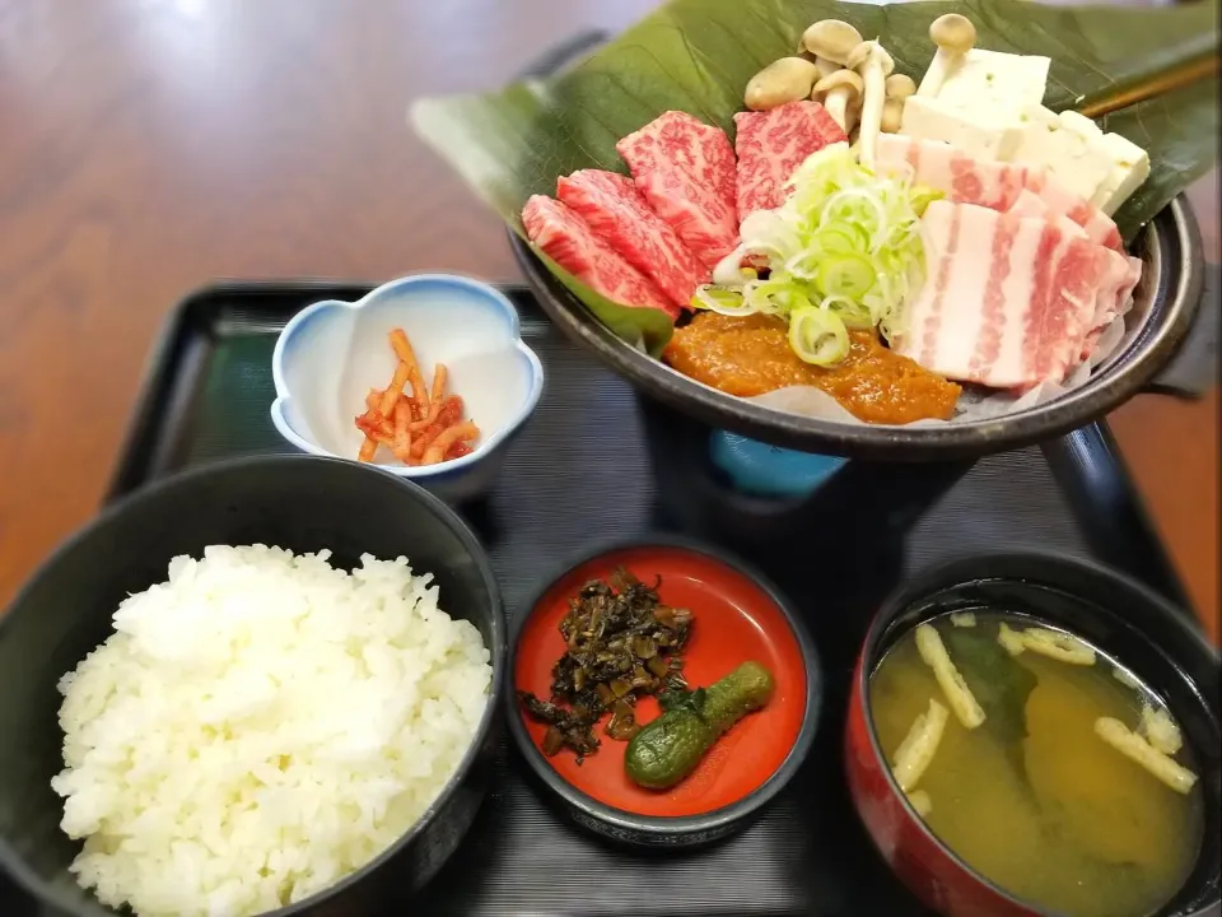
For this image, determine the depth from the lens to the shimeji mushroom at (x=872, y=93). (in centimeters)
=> 40.4
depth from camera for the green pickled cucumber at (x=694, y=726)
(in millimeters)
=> 340
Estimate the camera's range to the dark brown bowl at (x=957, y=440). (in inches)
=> 12.6
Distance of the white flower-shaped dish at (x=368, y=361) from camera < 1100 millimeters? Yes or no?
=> Yes
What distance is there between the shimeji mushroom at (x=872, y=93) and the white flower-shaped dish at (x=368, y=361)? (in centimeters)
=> 19.4
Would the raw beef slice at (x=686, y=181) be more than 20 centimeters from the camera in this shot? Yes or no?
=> Yes
